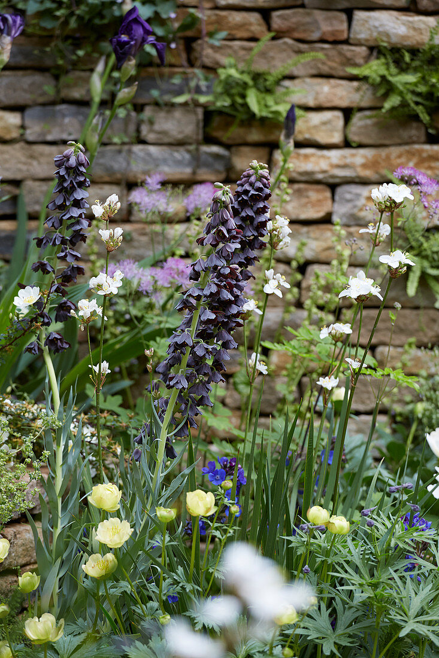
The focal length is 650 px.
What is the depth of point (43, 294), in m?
0.884
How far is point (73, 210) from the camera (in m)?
0.874
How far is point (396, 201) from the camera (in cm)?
80.8
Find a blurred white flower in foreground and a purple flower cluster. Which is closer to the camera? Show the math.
Blurred white flower in foreground: pixel (262, 584), depth ≈ 53.0 cm
Purple flower cluster: pixel (63, 241), depth ≈ 89.2 cm
Compare the depths: 53.0 < 89.2
Closer: blurred white flower in foreground
